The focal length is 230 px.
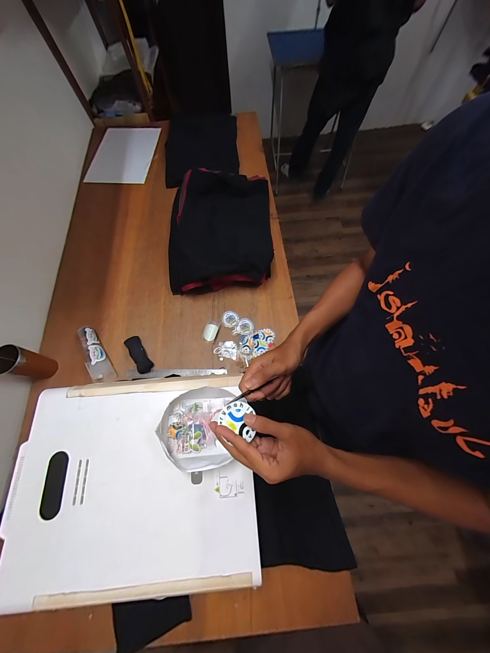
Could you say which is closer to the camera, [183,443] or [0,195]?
[183,443]

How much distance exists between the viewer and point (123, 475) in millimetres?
490

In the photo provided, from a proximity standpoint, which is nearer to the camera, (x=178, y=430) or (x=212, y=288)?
(x=178, y=430)

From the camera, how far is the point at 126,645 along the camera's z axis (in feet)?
1.649

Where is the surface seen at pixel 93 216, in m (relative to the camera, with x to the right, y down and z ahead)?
(-0.729, -0.527, 1.092)

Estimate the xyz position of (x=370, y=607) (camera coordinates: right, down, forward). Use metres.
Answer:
(0.578, 1.301, 1.052)

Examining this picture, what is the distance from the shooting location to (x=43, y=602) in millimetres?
421

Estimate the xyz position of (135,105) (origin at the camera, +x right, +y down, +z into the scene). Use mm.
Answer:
(-549, -1104, 1137)

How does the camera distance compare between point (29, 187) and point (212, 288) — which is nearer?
point (212, 288)

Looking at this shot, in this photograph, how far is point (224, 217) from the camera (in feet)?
3.011

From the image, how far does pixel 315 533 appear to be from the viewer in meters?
0.504

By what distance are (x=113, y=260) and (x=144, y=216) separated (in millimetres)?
232

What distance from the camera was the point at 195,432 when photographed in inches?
19.78

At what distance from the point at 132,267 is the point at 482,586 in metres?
2.151

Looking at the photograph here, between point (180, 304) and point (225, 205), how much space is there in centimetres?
44.9

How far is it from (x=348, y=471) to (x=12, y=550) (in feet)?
2.127

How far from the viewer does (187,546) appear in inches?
17.52

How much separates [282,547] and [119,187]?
141.4cm

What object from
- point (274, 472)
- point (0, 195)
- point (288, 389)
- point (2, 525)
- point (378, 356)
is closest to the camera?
point (274, 472)

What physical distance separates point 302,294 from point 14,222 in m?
1.711

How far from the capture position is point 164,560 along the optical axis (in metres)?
0.439

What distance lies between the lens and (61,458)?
500 mm

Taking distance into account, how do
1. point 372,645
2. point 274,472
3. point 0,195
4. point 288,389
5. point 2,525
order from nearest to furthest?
point 274,472, point 288,389, point 2,525, point 372,645, point 0,195
